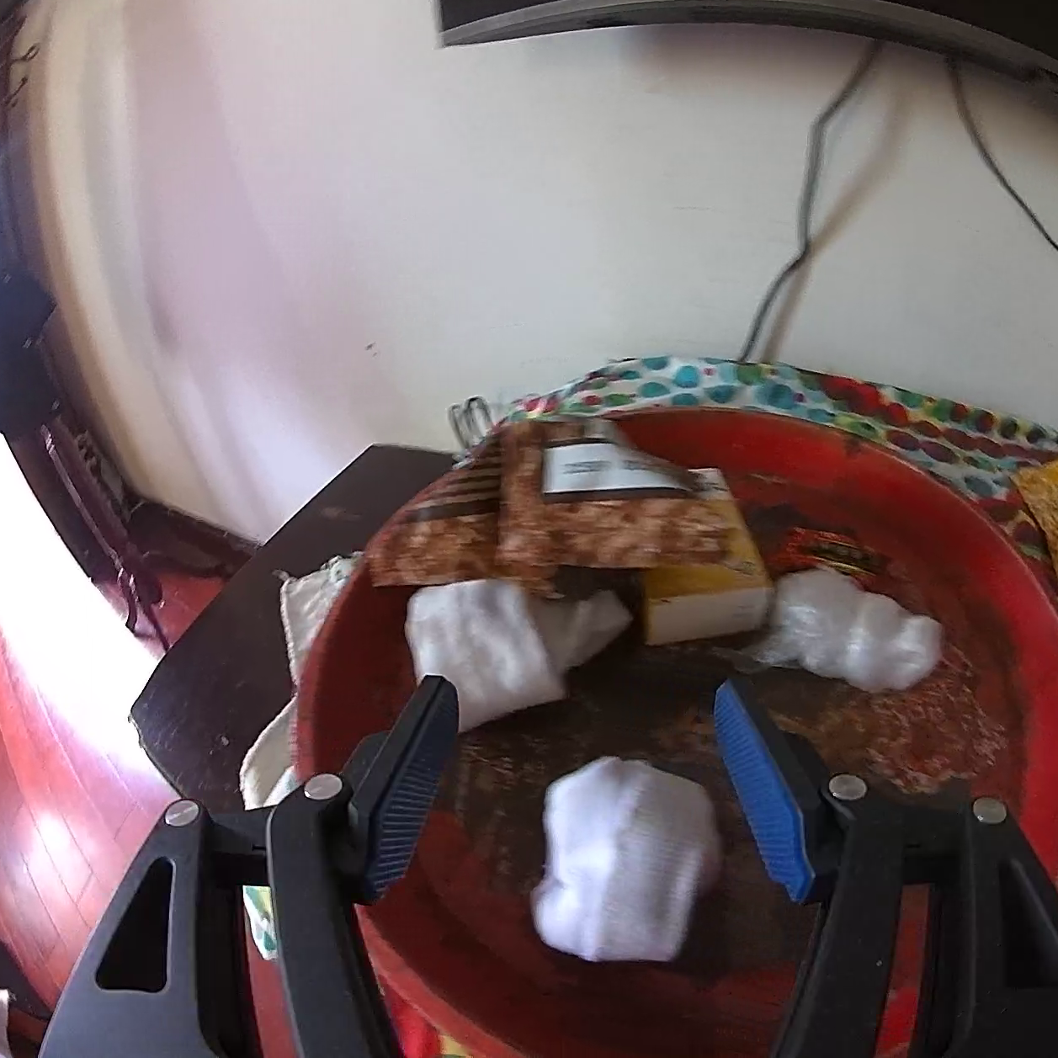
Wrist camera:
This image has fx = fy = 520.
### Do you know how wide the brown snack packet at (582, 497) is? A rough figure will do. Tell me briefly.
It's about 65 mm across.

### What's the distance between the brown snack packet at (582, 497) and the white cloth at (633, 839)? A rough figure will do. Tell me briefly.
Just about 98 mm.

